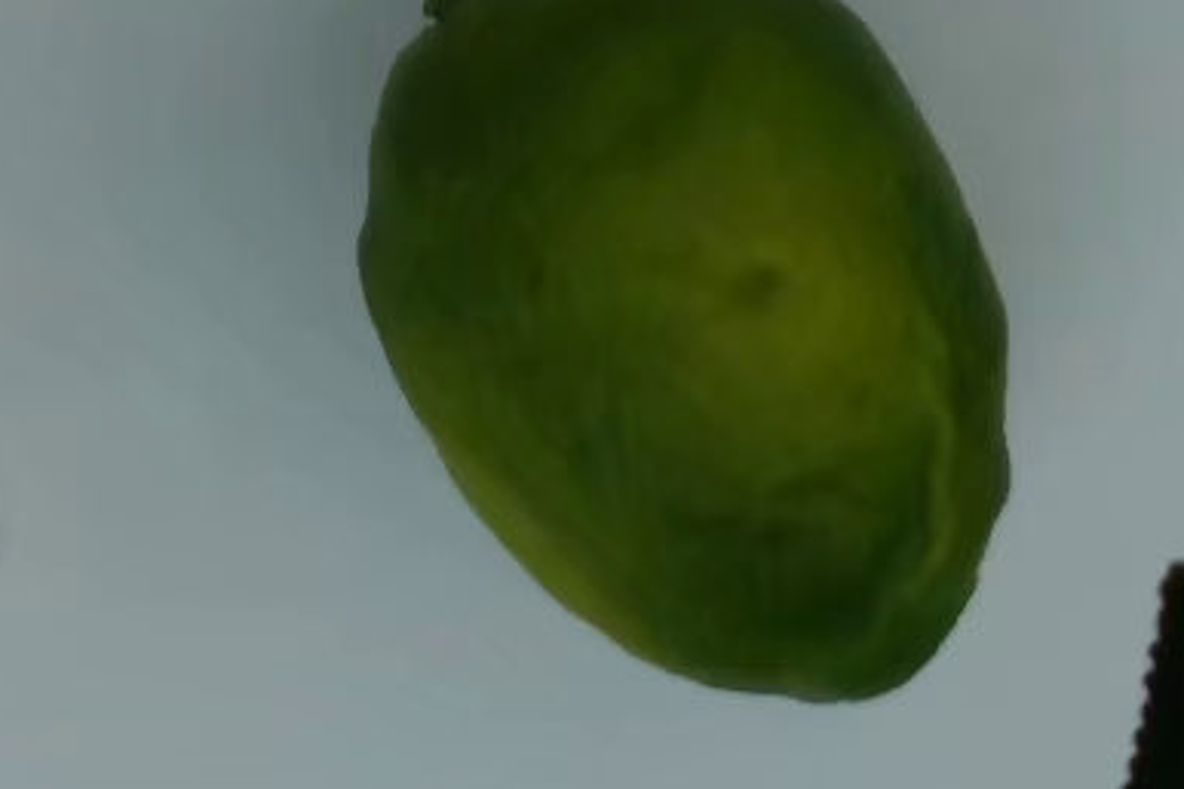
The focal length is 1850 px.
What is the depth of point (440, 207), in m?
0.177
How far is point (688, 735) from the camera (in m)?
0.232
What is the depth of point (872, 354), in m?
0.170
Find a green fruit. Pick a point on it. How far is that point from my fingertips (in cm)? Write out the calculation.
Where the fingertips would meet: at (537, 636), depth: about 12.4 cm
Green fruit: at (676, 277), depth: about 16.8 cm
Forward = object depth - fingertip depth = 16.8 - 12.4 = 4.4 cm
Right of the fingertips: about 1.4 cm
Down from the fingertips: about -2.2 cm
Straight-line distance = sqrt(forward^2 + right^2 + down^2) = sqrt(4.4^2 + 1.4^2 + (-2.2)^2) = 5.1 cm
